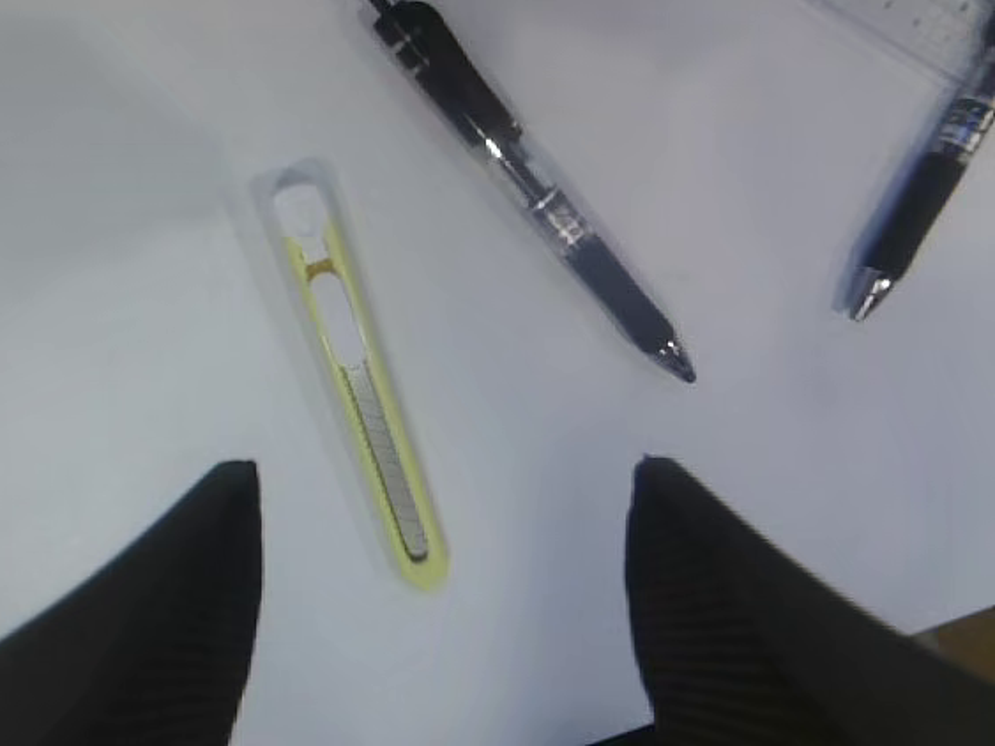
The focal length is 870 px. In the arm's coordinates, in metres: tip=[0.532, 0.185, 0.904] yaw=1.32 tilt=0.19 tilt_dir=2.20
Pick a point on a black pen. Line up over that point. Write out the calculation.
Black pen: at (412, 29)
Where the gripper would land: (385, 301)
Gap right in the image ≈ 0.008 m
Gap up in the image ≈ 0.075 m
Image right, in the arm's axes = (cos(yaw), sin(yaw)) = (cos(1.32), sin(1.32)) = (0.248, 0.969)
Image up, in the arm's axes = (-sin(yaw), cos(yaw)) = (-0.969, 0.248)
Move = gap right × image right + gap up × image up = 0.008 × (0.248, 0.969) + 0.075 × (-0.969, 0.248) = (-0.071, 0.026) m
Target = tip + move = (0.532, 0.185) + (-0.071, 0.026) = (0.461, 0.211) m
Distance to move = √((-0.071)² + 0.026²) = 0.076 m
Lined up to begin with (within 0.02 m)? 0.076 ≥ 0.02, so no
